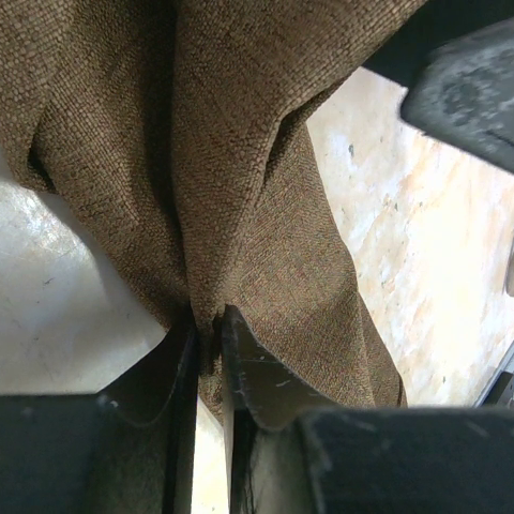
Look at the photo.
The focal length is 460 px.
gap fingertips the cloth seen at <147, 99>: 2.7 in
